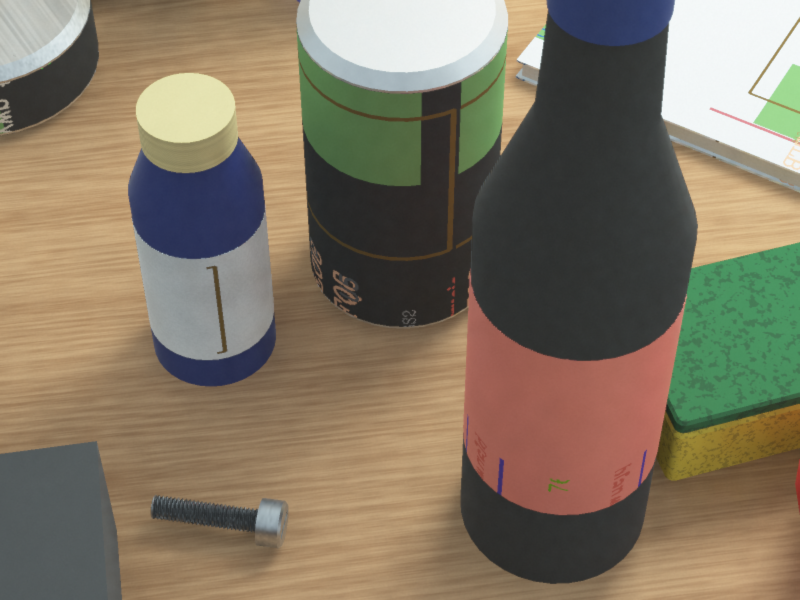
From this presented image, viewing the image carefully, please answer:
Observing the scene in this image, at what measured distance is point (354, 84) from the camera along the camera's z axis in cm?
54.8

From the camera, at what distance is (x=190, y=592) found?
1.872 feet

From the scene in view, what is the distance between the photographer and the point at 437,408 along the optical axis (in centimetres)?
61.6

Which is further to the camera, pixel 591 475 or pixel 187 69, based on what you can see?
pixel 187 69

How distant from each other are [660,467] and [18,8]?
300mm

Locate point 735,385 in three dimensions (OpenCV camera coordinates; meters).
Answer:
(0.107, 0.027, 0.580)

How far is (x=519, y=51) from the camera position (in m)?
0.729

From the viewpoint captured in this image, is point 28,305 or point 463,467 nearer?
point 463,467

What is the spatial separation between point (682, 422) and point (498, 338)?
104mm

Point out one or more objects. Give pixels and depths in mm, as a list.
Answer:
- bottle [201, 233]: 562 mm
- bolt [228, 517]: 576 mm

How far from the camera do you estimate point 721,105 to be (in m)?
0.695

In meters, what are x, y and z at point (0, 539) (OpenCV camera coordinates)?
(-0.115, 0.069, 0.525)

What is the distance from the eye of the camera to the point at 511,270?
1.542 ft

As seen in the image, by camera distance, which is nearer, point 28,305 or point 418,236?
point 418,236

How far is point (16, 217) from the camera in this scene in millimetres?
672

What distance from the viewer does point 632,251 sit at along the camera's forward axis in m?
0.460

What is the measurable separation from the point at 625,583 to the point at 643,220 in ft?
0.523

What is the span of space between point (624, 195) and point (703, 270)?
0.167 m
